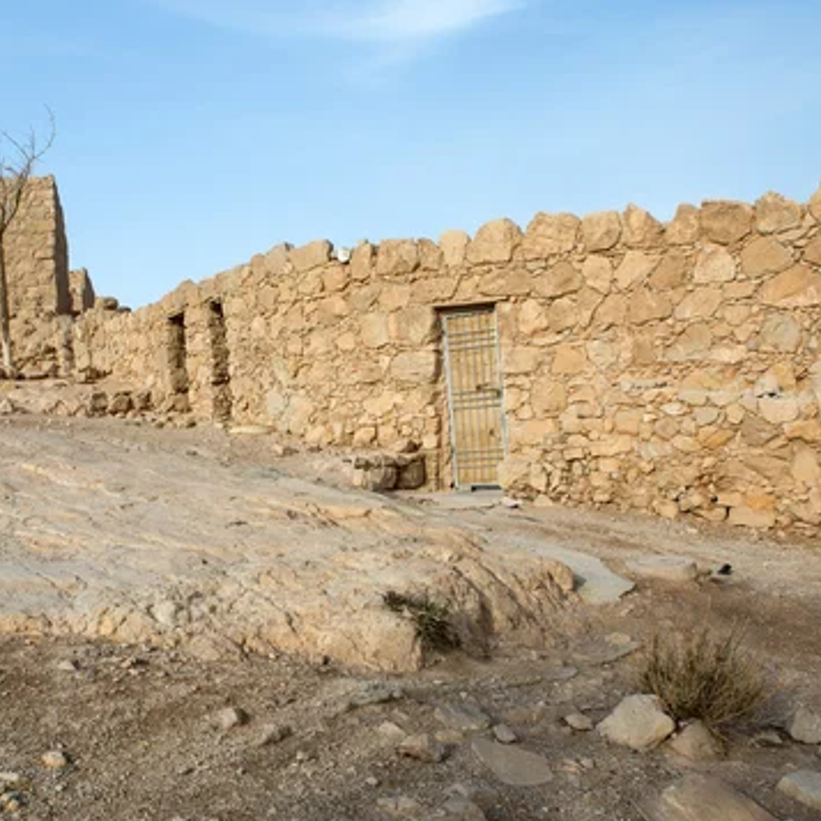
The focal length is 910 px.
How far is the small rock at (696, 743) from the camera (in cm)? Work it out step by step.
Edge pixels: (667, 744), (723, 744)
Physical size ≈ 21.0 cm
Apparent size = 723 - 667 = 56 px
Distance = focal length · physical size / apparent size = 910 · 21.0 / 56 = 341.2 cm
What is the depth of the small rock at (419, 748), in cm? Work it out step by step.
Edge pixels: (399, 742), (447, 755)
Physical size ≈ 18.0 cm
Apparent size = √((447 - 399)² + (755 - 742)²) = 50 px
Distance = focal length · physical size / apparent size = 910 · 18.0 / 50 = 327.6 cm
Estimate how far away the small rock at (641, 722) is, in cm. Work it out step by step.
Edge pixels: (604, 738), (660, 700)
Physical size ≈ 26.2 cm
Apparent size = √((660 - 604)² + (738 - 700)²) = 68 px
Distance = focal length · physical size / apparent size = 910 · 26.2 / 68 = 350.6 cm
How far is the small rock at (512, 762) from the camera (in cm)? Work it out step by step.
Edge pixels: (475, 756), (554, 775)
Physical size ≈ 29.0 cm
Apparent size = √((554 - 475)² + (775 - 756)²) = 81 px
Distance = focal length · physical size / apparent size = 910 · 29.0 / 81 = 325.8 cm
